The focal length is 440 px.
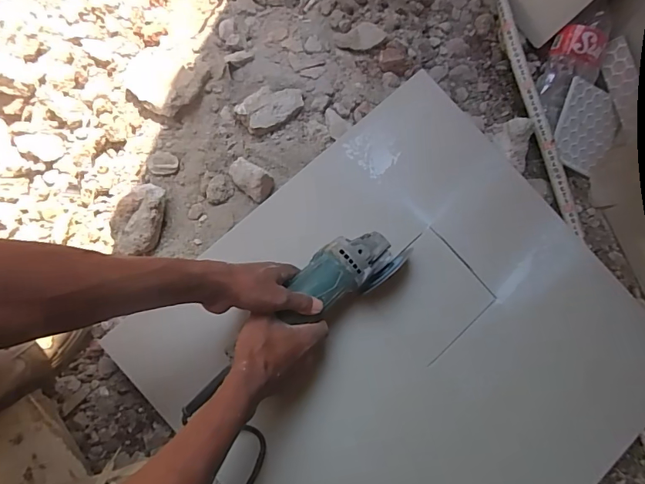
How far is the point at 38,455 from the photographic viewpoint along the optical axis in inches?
21.28

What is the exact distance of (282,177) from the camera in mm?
646

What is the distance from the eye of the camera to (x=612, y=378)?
64.5 centimetres

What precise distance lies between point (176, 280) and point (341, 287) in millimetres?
208

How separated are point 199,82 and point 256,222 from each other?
223 mm

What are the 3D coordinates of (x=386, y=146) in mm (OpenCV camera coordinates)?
(93, -140, 637)

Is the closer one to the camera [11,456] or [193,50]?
[11,456]

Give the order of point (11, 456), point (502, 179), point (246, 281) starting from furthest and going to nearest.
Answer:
point (502, 179), point (11, 456), point (246, 281)

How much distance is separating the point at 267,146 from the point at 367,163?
15.0 cm

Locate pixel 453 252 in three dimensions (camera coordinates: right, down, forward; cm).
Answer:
(18.8, 1.5, 62.9)

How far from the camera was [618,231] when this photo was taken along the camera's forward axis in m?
0.685

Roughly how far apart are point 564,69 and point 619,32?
0.094 meters

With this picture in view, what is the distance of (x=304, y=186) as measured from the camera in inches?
24.74

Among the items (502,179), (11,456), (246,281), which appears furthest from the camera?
(502,179)

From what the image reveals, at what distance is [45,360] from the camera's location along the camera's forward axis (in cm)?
55.5

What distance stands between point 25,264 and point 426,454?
56.6cm

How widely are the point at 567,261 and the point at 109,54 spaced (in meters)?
0.788

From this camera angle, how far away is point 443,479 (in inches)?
23.95

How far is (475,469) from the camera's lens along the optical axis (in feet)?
2.014

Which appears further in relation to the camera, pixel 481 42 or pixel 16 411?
pixel 481 42

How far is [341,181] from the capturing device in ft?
2.065

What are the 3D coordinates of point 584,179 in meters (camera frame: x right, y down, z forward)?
(0.418, -0.100, 0.698)

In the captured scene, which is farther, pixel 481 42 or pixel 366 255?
pixel 481 42
